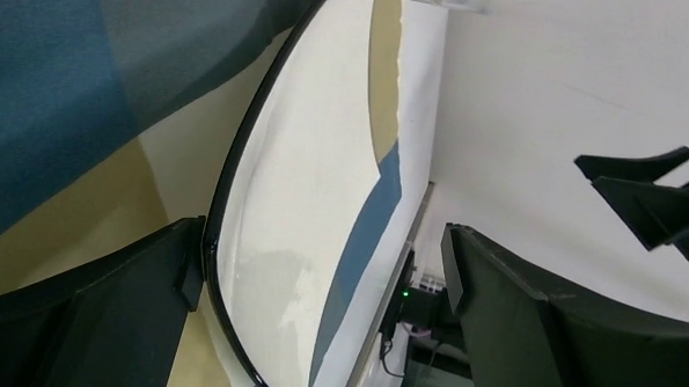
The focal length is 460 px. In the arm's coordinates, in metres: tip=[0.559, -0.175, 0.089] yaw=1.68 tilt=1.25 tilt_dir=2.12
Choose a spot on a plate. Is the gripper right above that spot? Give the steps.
Plate: at (307, 188)
Going straight down, the gripper lands at: (226, 210)
Offset right in the image ≈ 0.099 m
Offset up in the image ≈ -0.043 m (as if seen from straight overhead; perspective puts the point's pixel above the landing spot)
Image right, in the arm's axes = (cos(yaw), sin(yaw)) = (cos(1.68), sin(1.68)) = (-0.109, 0.994)
Image up, in the arm's axes = (-sin(yaw), cos(yaw)) = (-0.994, -0.109)
Move = offset right × image right + offset up × image up = 0.099 × (-0.109, 0.994) + (-0.043) × (-0.994, -0.109) = (0.032, 0.103) m
Goal = tip + move = (0.559, -0.175) + (0.032, 0.103) = (0.591, -0.072) m
Distance to move = √(0.032² + 0.103²) = 0.108 m
Lined up (within 0.02 m)? 0.108 ≥ 0.02, so no
